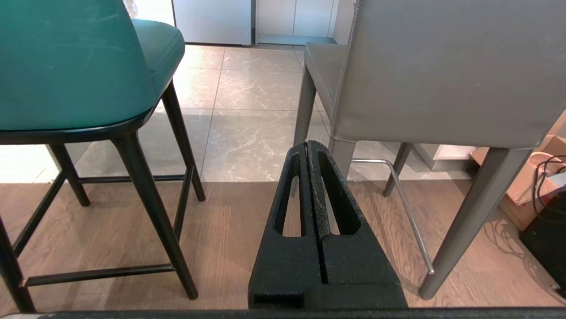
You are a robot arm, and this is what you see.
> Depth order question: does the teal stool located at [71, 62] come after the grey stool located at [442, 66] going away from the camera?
nope
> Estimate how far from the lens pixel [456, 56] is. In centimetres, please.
I'd say 39.7 cm.
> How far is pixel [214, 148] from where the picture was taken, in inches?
Somewhere near 51.5 in.
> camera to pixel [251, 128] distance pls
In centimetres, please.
Estimated at 146.6 cm.
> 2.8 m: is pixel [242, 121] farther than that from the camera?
nope
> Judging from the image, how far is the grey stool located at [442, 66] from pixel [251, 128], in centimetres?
Somewhere around 113.0 cm.
